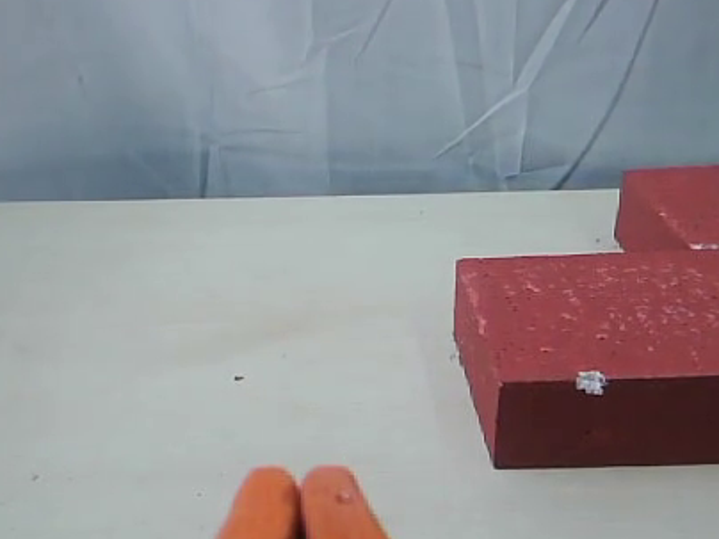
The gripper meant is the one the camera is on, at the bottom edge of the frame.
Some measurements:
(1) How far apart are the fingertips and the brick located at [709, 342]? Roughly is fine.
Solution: It measures 0.34 m.
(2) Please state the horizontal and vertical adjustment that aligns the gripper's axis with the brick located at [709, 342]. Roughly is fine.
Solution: You'd move 0.19 m to the right and 0.09 m down.
